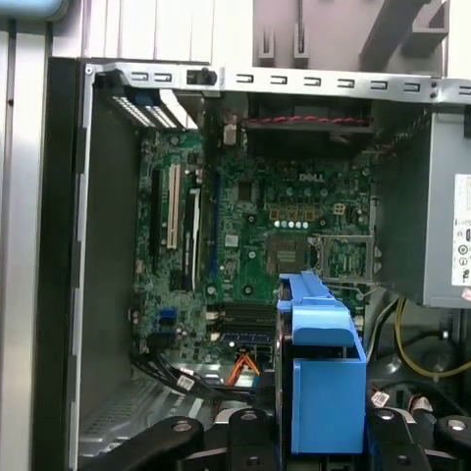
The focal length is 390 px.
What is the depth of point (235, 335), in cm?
39.6
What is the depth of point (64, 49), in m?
0.43
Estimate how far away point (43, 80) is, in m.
0.43
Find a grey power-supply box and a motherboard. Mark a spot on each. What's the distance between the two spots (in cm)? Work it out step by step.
Grey power-supply box: at (458, 195), depth ≈ 27.1 cm
Motherboard: at (232, 218), depth ≈ 41.0 cm
Difference in the image plane ≈ 17.7 cm
Depth difference = 41.0 - 27.1 = 13.9 cm
Total distance = sqrt(difference in the image plane^2 + depth difference^2) = sqrt(17.7^2 + 13.9^2) = 22.5 cm
